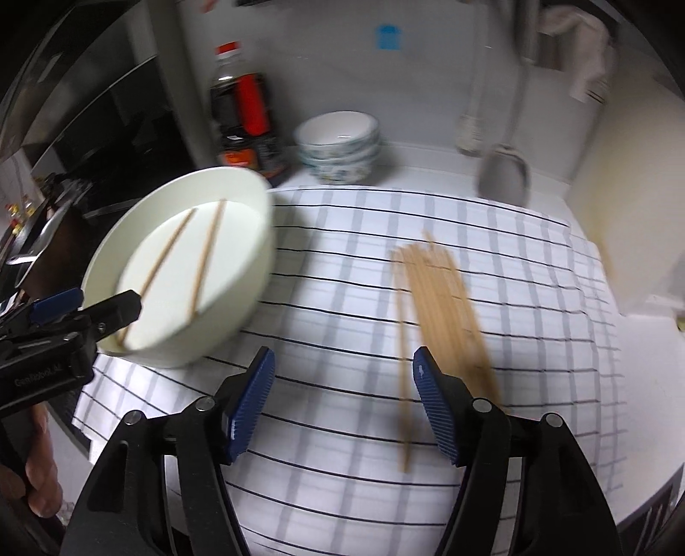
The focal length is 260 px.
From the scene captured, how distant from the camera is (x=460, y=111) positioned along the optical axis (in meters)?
0.321

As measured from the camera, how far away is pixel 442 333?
249 millimetres

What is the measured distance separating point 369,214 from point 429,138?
0.199 meters

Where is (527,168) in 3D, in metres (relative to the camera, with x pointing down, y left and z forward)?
(-0.192, -0.287, 0.303)

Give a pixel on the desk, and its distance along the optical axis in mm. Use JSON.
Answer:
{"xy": [420, 167], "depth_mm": 420}

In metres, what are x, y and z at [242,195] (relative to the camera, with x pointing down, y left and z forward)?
(-0.135, 0.142, 0.336)

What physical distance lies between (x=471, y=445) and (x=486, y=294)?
0.250 meters

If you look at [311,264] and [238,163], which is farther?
[238,163]

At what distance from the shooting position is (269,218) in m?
0.248

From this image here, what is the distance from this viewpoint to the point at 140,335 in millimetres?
242

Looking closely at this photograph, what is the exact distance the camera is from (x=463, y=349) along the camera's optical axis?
23.7cm

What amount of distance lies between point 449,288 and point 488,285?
54 millimetres

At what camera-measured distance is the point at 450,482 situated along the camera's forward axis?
171 millimetres

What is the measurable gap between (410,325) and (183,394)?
0.250m

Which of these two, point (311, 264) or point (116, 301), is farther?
point (311, 264)

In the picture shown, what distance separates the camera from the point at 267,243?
25.3cm

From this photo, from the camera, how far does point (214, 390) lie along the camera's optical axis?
0.753ft

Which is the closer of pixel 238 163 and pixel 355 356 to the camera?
pixel 355 356
